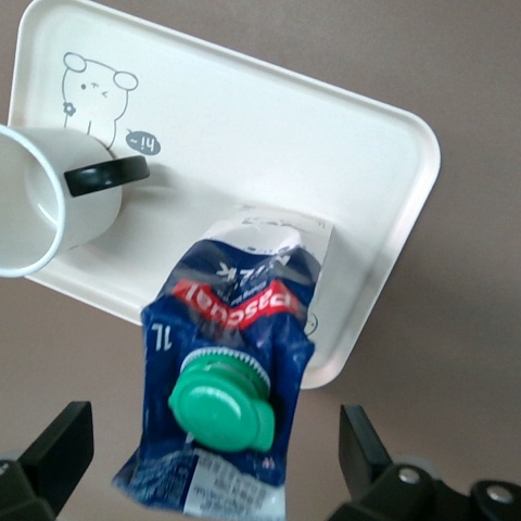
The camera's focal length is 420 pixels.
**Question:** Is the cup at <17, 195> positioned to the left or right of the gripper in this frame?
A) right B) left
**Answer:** B

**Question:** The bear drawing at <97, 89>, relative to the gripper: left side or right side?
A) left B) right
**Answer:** A

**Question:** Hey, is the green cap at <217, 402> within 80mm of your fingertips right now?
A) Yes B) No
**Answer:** A

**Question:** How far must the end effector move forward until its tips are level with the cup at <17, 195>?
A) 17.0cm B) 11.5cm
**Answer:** A

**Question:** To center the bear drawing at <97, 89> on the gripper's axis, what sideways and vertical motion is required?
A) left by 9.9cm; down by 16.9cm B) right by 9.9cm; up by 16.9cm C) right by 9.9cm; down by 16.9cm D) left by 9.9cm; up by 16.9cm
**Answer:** D

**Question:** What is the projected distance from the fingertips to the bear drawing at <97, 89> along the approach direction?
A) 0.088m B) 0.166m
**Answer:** B

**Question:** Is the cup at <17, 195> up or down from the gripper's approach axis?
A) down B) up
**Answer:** B

